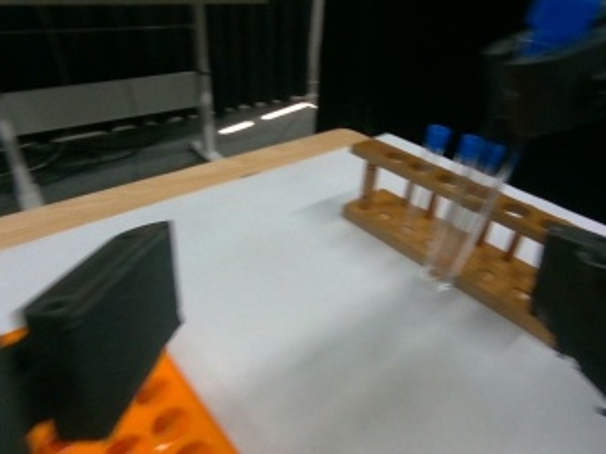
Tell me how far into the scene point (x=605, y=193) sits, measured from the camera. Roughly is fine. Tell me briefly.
I'd estimate 850 mm.
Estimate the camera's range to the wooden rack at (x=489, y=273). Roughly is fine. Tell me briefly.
The depth is 365 mm.
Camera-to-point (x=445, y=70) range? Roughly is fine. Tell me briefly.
Roughly 1136 mm.
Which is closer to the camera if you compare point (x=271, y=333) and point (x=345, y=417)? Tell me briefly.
Point (x=345, y=417), by the look of it.
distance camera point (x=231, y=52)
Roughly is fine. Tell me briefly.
It's 2305 mm away.
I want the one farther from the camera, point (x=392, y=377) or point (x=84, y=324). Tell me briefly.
Point (x=392, y=377), it's more distant.
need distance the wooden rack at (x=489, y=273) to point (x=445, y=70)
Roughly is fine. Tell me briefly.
937 mm
